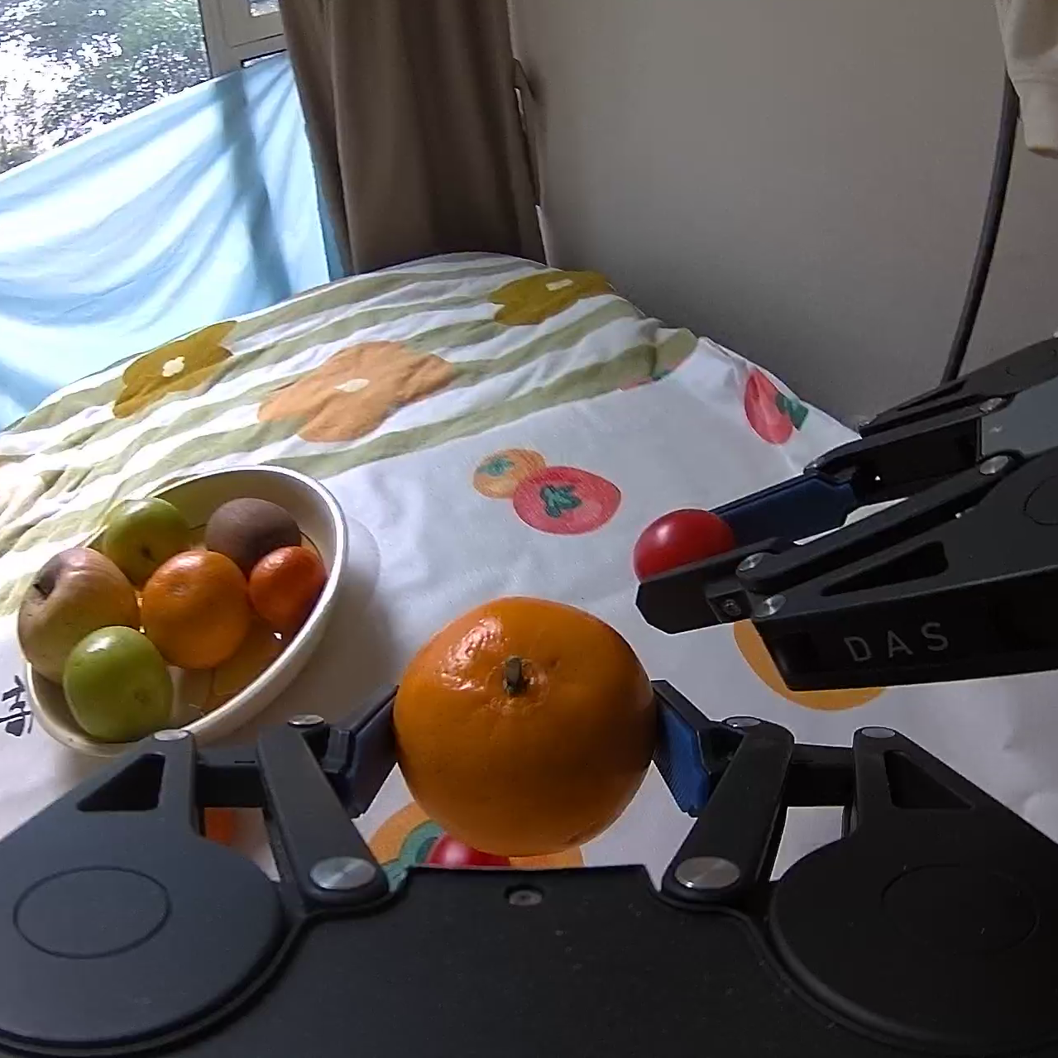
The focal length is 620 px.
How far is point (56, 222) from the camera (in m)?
1.005
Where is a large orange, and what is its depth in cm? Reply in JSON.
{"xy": [524, 725], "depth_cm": 11.3}
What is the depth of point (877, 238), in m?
0.650
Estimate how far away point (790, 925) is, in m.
0.050
